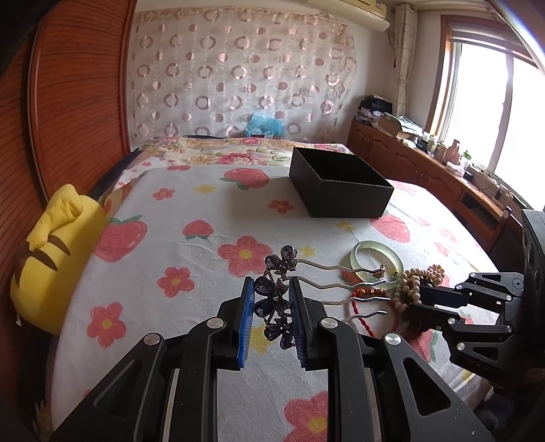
| camera range to the dark jewelled hair comb at (278, 299) (cm) | 11 |
| closer to viewer the spot at pixel (343, 132) vs the flower-and-strawberry bedspread at (191, 258) | flower-and-strawberry bedspread at (191, 258) |
| depth reading for the spot at pixel (153, 132) (cm) | 172 |
| camera-to-spot at pixel (273, 358) distance (cm) | 14 |
| the spot at pixel (358, 130) observed depth (cm) | 195 |
